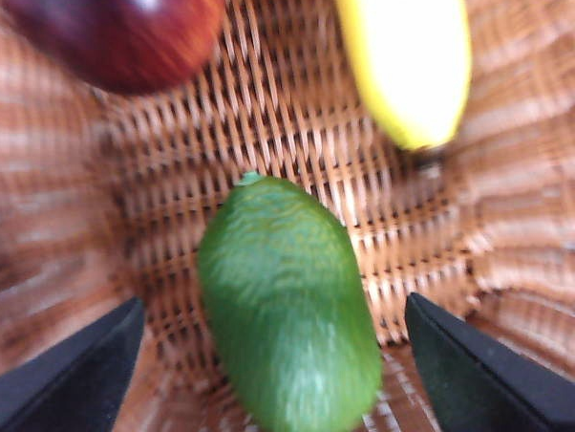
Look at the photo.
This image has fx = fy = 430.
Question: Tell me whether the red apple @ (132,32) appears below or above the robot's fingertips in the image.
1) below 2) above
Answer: 2) above

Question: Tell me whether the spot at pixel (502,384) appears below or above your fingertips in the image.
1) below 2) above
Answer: 1) below

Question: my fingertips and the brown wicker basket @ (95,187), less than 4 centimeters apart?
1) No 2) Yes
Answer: 1) No

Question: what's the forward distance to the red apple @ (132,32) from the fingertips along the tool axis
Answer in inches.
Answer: 0.9 inches

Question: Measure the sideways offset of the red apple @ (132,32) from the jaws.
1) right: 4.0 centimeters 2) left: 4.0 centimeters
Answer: 2) left: 4.0 centimeters

